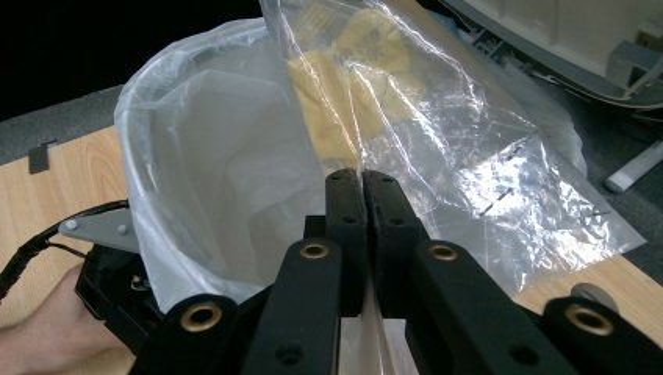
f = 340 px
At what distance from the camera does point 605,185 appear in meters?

1.28 metres from the camera.

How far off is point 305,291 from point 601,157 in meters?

~1.72 metres

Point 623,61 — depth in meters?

Somewhere near 0.11 metres.

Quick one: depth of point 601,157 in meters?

1.37 metres or so.

